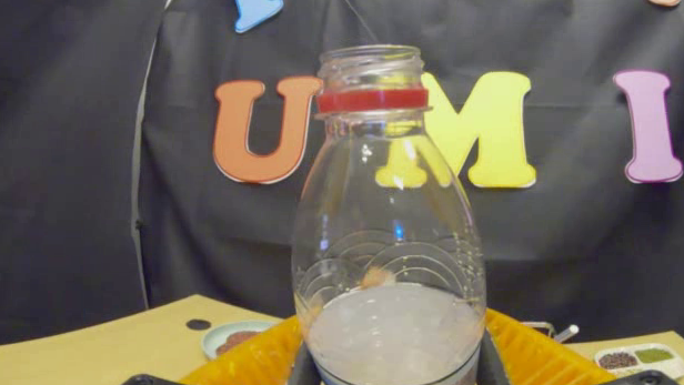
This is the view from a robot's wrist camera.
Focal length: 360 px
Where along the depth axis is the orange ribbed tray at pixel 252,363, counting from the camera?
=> Roughly 105 mm.
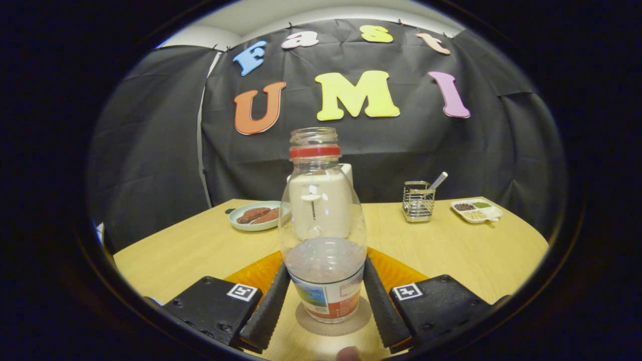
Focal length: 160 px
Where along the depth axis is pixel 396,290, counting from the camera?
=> Roughly 66 mm.
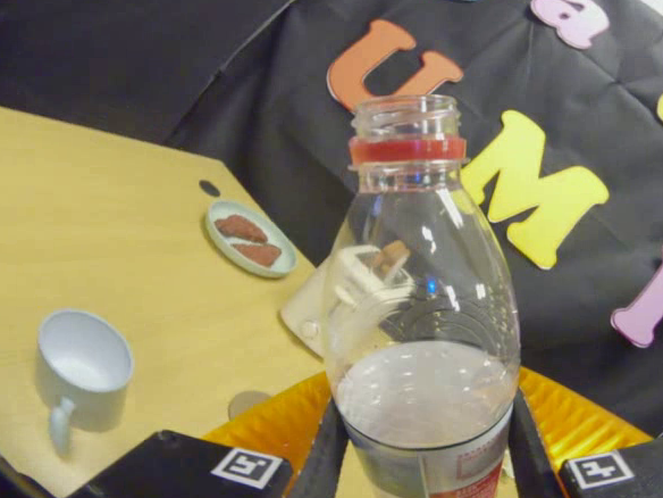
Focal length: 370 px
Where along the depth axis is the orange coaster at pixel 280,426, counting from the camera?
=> Roughly 105 mm.
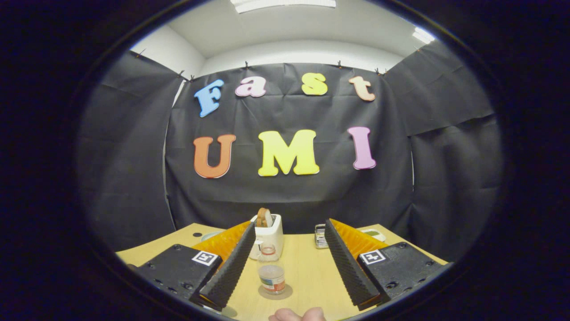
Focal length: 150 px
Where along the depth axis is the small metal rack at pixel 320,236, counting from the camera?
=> Roughly 561 mm.
